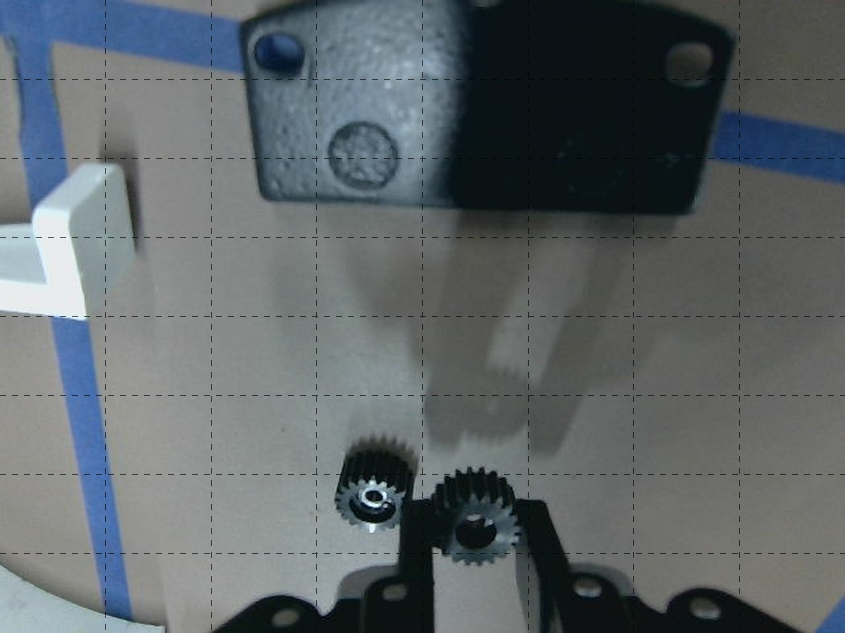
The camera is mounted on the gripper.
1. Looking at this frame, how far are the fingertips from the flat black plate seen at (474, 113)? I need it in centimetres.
10.6 cm
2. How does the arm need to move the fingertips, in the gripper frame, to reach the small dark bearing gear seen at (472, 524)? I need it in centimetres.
0.1 cm left, 0.7 cm up, 0.7 cm back
